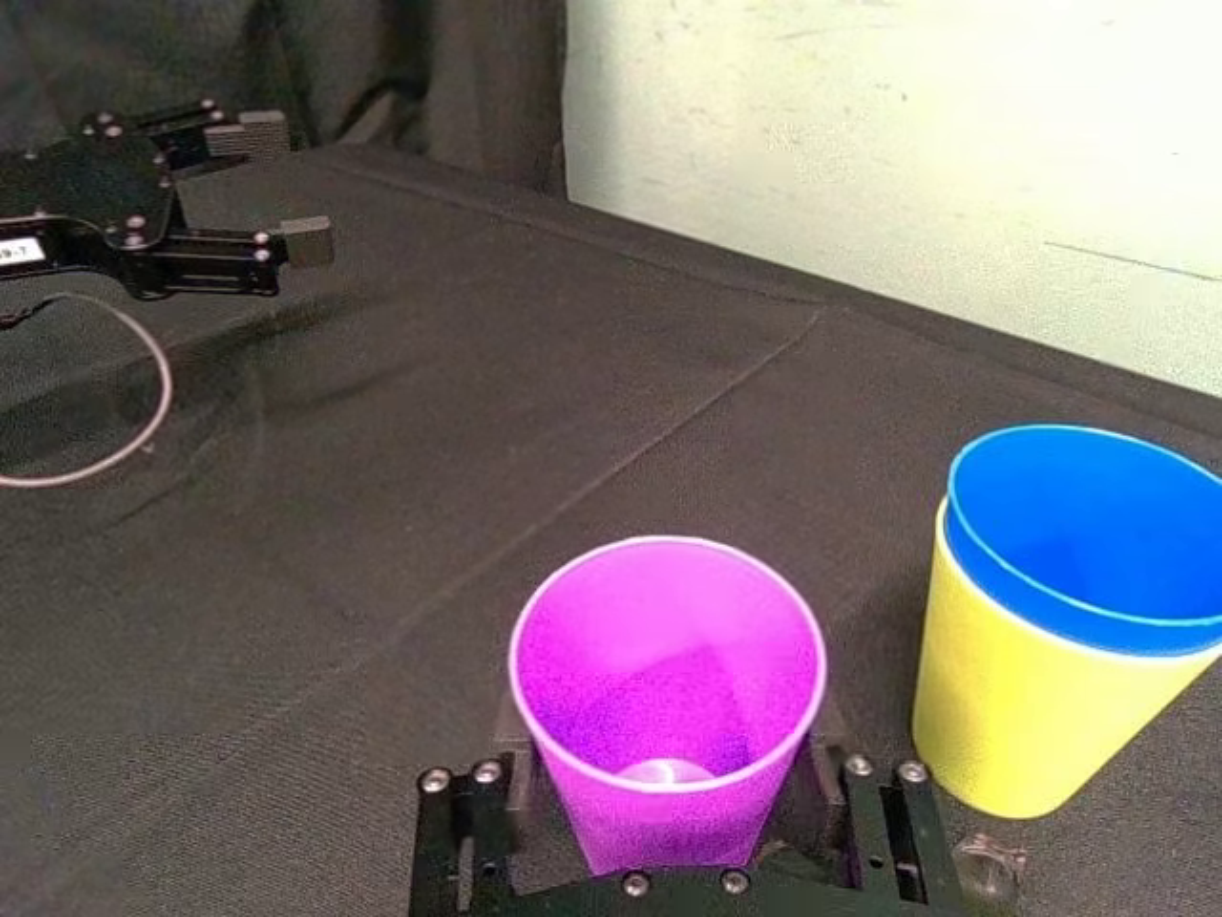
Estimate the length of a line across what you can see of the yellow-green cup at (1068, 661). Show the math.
True span ≈ 10.3 cm
Edge pixels: (1051, 812), (1096, 431)
Apparent span = √((1096 - 1051)² + (812 - 431)²) = 384 px
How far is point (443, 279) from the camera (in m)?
0.495
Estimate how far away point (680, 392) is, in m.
0.377
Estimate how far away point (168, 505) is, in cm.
32.7
